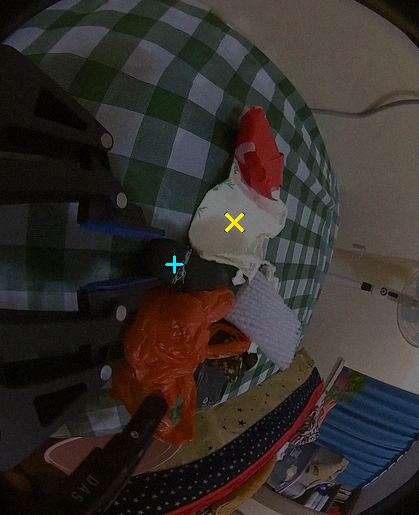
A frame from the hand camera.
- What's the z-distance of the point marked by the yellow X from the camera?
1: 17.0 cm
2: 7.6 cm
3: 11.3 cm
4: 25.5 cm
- 1
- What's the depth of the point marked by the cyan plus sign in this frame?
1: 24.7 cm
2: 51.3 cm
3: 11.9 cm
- 3
